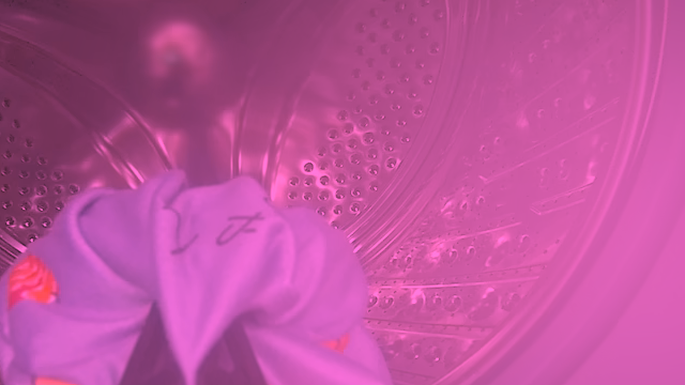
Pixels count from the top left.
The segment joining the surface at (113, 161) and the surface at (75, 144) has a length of 3.1 centimetres.
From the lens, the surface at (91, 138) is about 37.7 centimetres away.
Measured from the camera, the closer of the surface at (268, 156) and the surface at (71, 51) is the surface at (71, 51).
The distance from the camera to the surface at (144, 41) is 37.7 centimetres.
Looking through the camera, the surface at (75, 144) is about 37.1 centimetres away.
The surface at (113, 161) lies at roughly 38.2 centimetres from the camera.
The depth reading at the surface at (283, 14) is 39.9 centimetres.
